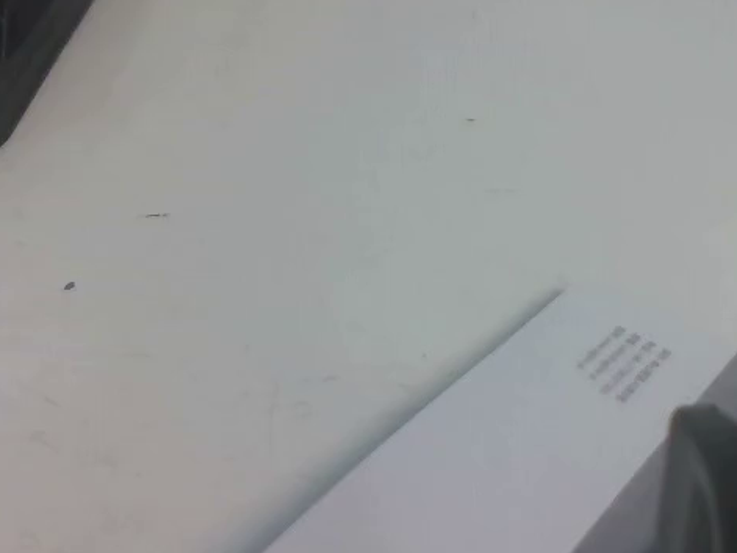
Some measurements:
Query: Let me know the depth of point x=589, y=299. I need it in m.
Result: 0.325
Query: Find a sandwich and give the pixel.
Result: No sandwich visible.
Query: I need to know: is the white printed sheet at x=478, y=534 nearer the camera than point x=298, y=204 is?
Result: Yep.
